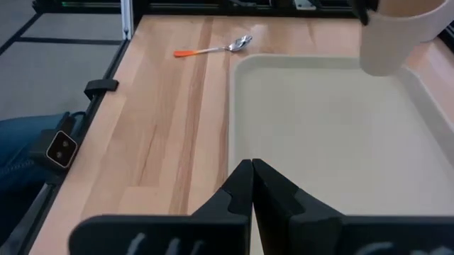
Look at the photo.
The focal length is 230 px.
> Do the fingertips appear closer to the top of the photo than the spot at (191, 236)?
Yes.
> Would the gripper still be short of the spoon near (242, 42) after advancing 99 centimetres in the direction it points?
No.
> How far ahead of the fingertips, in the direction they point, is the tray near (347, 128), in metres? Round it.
The tray near (347, 128) lies ahead of the gripper tips, along the gripper axis, by 0.25 metres.
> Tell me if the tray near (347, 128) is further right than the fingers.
Yes.
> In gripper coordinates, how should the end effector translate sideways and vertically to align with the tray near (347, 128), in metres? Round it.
In gripper coordinates, pointing the fingers straight at the tray near (347, 128) calls for a shift of 0.18 metres right and 0.07 metres down.
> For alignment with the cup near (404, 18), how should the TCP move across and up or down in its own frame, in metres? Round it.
In the end effector's frame, pointing the fingers straight at the cup near (404, 18) calls for a shift of 0.17 metres right and 0.08 metres up.
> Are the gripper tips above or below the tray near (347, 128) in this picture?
In the picture, the gripper tips are below the tray near (347, 128).
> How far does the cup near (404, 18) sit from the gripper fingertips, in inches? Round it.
The cup near (404, 18) lies roughly 10 inches from the fingertips.
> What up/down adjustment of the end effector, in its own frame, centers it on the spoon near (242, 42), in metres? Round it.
The gripper's vertical error to the spoon near (242, 42), expressed in its own frame, is 0.06 metres up.
